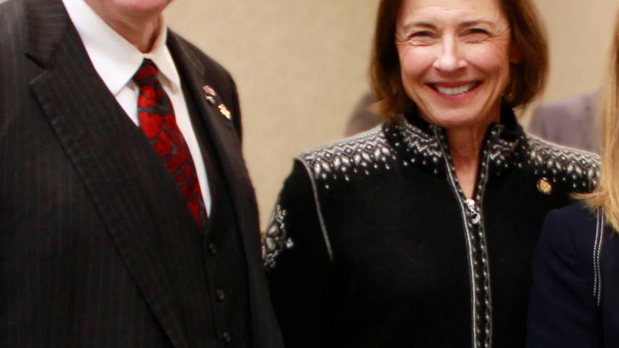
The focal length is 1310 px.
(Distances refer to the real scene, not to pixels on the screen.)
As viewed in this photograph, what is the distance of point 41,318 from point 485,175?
0.72m

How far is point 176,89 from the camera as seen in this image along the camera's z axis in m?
1.82

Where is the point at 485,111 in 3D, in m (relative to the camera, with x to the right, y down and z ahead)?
(0.27, -0.09, 1.97)

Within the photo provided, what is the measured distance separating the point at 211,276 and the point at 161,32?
35 cm

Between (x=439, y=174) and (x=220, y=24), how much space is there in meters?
4.74

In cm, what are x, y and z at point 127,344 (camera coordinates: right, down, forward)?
(-22, 21, 160)

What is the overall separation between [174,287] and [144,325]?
64 mm

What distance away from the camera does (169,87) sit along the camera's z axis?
1811mm

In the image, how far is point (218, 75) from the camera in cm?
203

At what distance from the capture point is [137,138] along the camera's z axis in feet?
5.50

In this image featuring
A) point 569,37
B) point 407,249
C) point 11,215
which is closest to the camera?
point 11,215

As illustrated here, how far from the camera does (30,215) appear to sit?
1.56 meters

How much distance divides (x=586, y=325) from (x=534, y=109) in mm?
3396

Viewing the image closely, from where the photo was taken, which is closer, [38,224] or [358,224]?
[38,224]

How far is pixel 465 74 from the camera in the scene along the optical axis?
193cm

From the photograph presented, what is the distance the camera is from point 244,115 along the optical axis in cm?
691

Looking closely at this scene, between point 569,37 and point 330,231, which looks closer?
point 330,231

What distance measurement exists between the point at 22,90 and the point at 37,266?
0.70ft

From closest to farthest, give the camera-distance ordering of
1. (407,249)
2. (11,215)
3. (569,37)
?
(11,215) < (407,249) < (569,37)

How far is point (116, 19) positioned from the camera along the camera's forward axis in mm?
1717

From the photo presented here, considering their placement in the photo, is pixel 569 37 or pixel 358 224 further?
pixel 569 37

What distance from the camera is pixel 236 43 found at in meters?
6.68

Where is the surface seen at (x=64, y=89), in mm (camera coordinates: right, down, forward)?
(-301, -104, 1638)
